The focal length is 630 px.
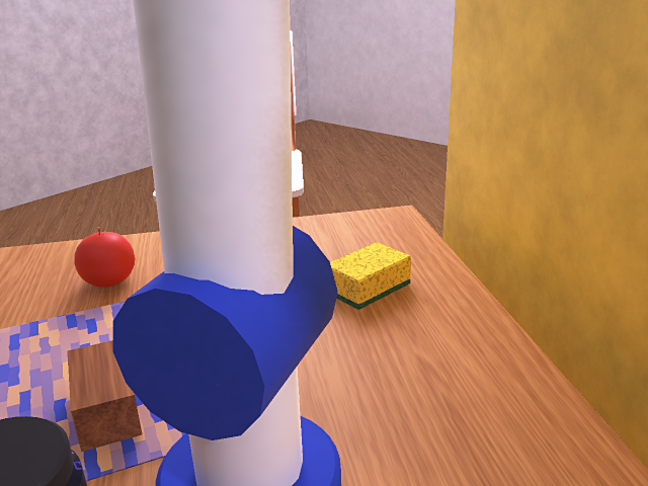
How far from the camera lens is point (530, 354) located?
2.018 feet

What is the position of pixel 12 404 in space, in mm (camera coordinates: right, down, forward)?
(-282, 146, 570)

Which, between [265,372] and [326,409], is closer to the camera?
[265,372]

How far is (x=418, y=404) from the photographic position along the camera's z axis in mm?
554

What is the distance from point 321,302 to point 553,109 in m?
0.397

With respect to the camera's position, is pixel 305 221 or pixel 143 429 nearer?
pixel 143 429

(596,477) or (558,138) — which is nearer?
(596,477)

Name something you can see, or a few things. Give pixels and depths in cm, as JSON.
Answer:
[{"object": "block", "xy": [100, 398], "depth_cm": 50.7}, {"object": "sponge", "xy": [371, 274], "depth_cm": 69.9}]

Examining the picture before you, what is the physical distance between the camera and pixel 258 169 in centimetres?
32.1

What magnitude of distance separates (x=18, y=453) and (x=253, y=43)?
0.226m

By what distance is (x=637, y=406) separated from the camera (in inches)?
22.67

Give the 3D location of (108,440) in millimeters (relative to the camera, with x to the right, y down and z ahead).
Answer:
(-177, 163, 518)

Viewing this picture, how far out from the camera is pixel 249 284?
13.64 inches

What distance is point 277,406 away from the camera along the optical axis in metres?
0.392

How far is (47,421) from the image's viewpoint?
1.062ft

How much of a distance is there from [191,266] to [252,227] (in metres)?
0.041

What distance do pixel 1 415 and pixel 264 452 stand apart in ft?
0.964

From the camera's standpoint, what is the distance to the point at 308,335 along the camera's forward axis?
387 millimetres
